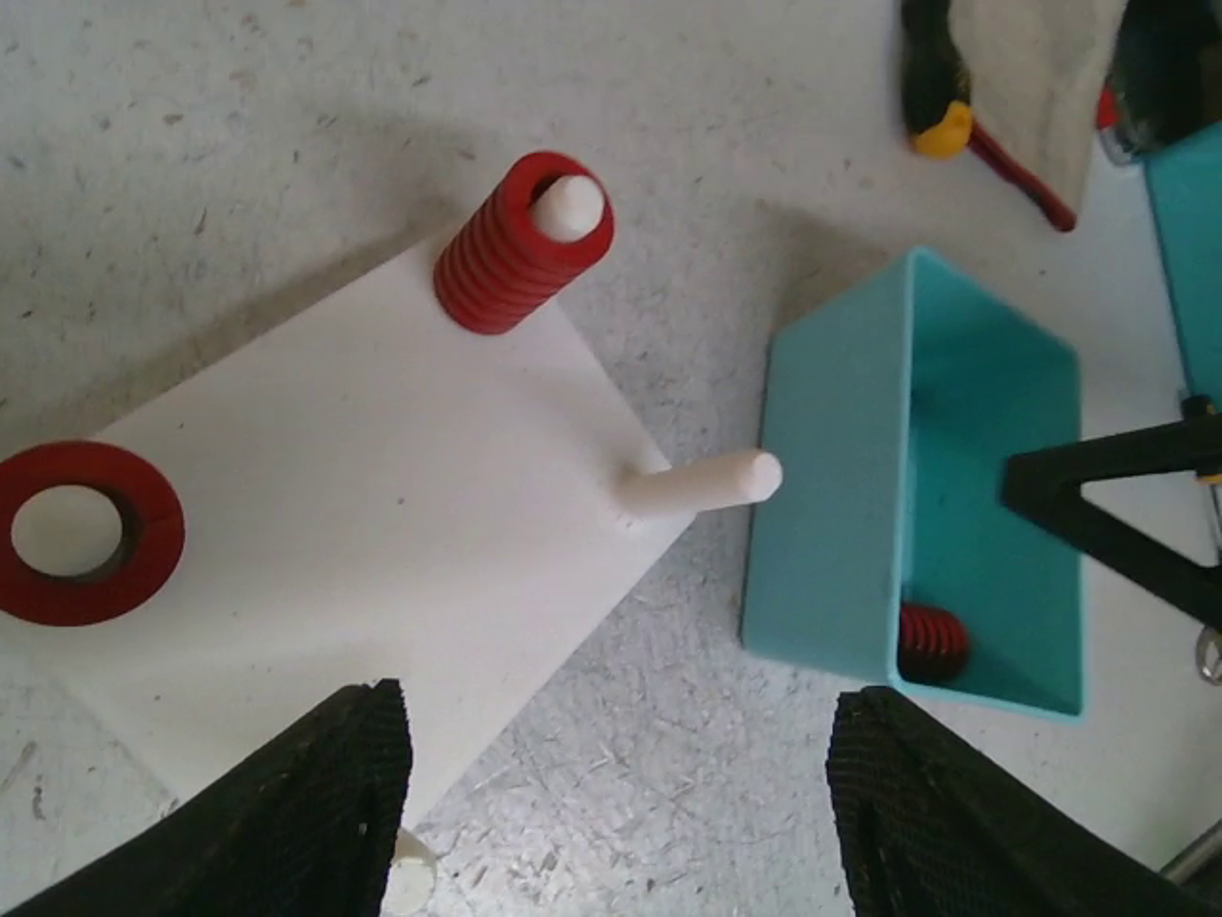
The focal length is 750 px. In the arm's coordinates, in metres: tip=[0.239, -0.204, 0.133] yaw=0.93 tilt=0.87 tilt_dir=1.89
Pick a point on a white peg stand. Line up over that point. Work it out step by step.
White peg stand: pixel (396, 478)
Where the gripper would land: (367, 685)
Error right in the image ~ 0.000 m
Error up in the image ~ 0.055 m
Image right, in the arm's axes = (cos(yaw), sin(yaw)) = (cos(0.93), sin(0.93)) = (0.598, 0.802)
Image up, in the arm's axes = (-sin(yaw), cos(yaw)) = (-0.802, 0.598)
Move = error right * image right + error up * image up = 0.000 * (0.598, 0.802) + 0.055 * (-0.802, 0.598) = (-0.044, 0.033) m
New position = tip + move = (0.239, -0.204) + (-0.044, 0.033) = (0.195, -0.171) m
Distance to move = sqrt((-0.044)**2 + 0.033**2) = 0.055 m
Lined up before moving (within 0.02 m)? 0.055 >= 0.02, so no
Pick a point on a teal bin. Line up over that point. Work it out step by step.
Teal bin: pixel (905, 390)
Where the gripper would land: (367, 685)
Error right in the image ~ 0.138 m
Error up in the image ~ 0.087 m
Image right, in the arm's axes = (cos(yaw), sin(yaw)) = (cos(0.93), sin(0.93)) = (0.598, 0.802)
Image up, in the arm's axes = (-sin(yaw), cos(yaw)) = (-0.802, 0.598)
Move = error right * image right + error up * image up = 0.138 * (0.598, 0.802) + 0.087 * (-0.802, 0.598) = (0.013, 0.163) m
New position = tip + move = (0.239, -0.204) + (0.013, 0.163) = (0.252, -0.041) m
Distance to move = sqrt(0.013**2 + 0.163**2) = 0.164 m
Lined up before moving (within 0.02 m)? 0.164 >= 0.02, so no
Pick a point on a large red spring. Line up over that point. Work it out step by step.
Large red spring: pixel (503, 266)
Where the gripper would land: (367, 685)
Error right in the image ~ 0.011 m
Error up in the image ~ 0.102 m
Image right, in the arm's axes = (cos(yaw), sin(yaw)) = (cos(0.93), sin(0.93)) = (0.598, 0.802)
Image up, in the arm's axes = (-sin(yaw), cos(yaw)) = (-0.802, 0.598)
Move = error right * image right + error up * image up = 0.011 * (0.598, 0.802) + 0.102 * (-0.802, 0.598) = (-0.075, 0.070) m
New position = tip + move = (0.239, -0.204) + (-0.075, 0.070) = (0.164, -0.134) m
Distance to move = sqrt((-0.075)**2 + 0.070**2) = 0.103 m
Lined up before moving (within 0.02 m)? 0.103 >= 0.02, so no
